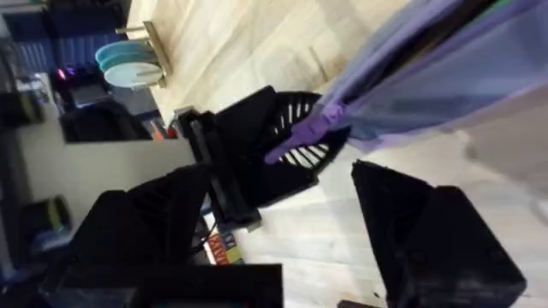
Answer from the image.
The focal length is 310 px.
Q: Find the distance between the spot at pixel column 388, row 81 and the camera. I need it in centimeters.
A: 17.8
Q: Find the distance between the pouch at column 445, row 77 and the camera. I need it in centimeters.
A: 16.8
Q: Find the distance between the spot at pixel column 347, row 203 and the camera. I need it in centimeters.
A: 38.9
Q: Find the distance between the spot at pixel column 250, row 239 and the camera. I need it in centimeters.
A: 65.1
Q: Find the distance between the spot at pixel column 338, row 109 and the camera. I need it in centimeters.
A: 21.0
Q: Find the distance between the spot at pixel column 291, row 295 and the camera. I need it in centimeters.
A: 59.0
